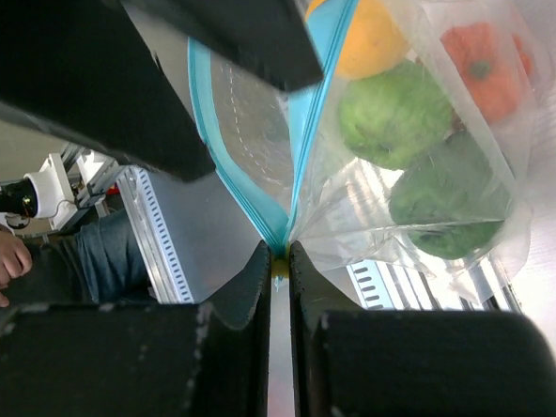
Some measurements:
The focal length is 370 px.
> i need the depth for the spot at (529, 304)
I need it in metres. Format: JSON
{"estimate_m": 0.317}
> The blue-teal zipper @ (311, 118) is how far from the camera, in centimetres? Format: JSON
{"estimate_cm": 12.6}
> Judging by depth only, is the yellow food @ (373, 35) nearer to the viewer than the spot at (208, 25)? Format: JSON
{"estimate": false}
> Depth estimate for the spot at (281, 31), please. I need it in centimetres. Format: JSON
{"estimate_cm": 8.0}
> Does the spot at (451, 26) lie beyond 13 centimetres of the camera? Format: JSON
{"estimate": true}
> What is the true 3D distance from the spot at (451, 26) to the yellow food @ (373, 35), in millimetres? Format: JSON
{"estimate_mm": 101}
